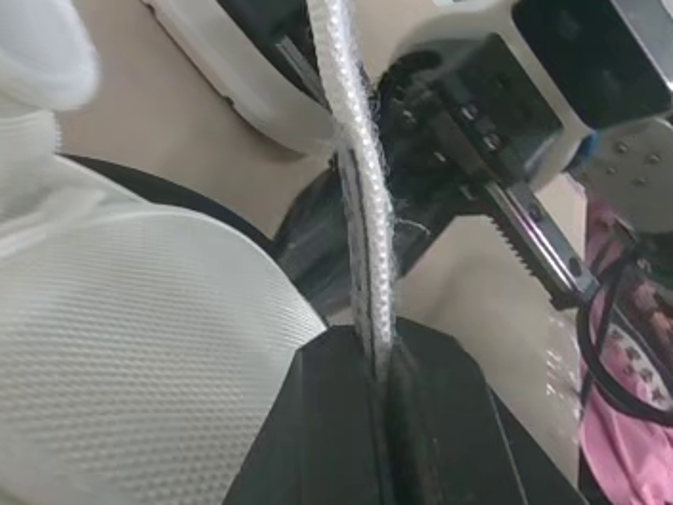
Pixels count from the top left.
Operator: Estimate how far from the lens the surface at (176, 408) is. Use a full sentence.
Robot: The surface at (176, 408) is at a depth of 9.9 centimeters.
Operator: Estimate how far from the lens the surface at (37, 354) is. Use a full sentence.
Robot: The surface at (37, 354) is at a depth of 9.6 centimeters.
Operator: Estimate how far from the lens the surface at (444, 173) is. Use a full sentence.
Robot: The surface at (444, 173) is at a depth of 22.5 centimeters.
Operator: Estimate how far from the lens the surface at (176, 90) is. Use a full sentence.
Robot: The surface at (176, 90) is at a depth of 28.8 centimeters.
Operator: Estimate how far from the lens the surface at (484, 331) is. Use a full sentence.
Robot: The surface at (484, 331) is at a depth of 35.8 centimeters.
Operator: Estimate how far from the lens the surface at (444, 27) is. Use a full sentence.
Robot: The surface at (444, 27) is at a depth of 22.7 centimeters.
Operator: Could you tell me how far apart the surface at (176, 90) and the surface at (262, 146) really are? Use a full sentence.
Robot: The straight-line distance between the surface at (176, 90) and the surface at (262, 146) is 4.2 centimeters.
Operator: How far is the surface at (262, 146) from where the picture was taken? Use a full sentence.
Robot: The range from the camera to the surface at (262, 146) is 31.1 centimeters.
